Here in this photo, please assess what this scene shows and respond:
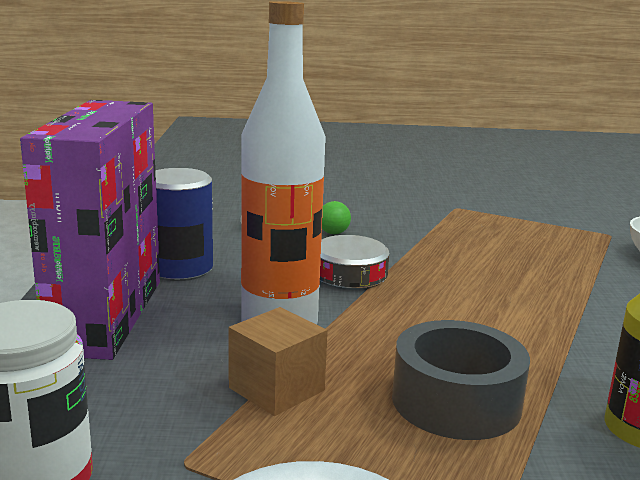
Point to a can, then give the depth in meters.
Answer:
(184,223), 0.806 meters

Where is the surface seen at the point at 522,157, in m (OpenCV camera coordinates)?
(0.377, -0.154, 1.416)

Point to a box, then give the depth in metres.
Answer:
(94,217), 0.622 metres

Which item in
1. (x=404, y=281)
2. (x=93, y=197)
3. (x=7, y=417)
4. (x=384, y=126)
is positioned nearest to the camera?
(x=7, y=417)

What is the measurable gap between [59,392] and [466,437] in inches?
11.66

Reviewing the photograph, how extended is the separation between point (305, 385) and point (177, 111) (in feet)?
10.25

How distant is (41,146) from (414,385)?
34.7 centimetres

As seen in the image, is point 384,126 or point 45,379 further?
point 384,126

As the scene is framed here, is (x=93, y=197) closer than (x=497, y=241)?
Yes

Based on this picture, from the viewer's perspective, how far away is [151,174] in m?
0.77

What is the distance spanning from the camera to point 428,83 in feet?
11.86

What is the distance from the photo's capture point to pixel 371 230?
1009 mm

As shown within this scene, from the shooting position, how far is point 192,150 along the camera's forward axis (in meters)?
1.37

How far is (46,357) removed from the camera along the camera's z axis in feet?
1.49

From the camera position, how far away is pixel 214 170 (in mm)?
1253

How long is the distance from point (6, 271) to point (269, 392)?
2.56m

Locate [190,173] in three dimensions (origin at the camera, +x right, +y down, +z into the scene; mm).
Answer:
(-142, -73, 835)

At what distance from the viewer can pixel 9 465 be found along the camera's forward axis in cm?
46.3

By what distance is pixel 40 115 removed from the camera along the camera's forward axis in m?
3.54
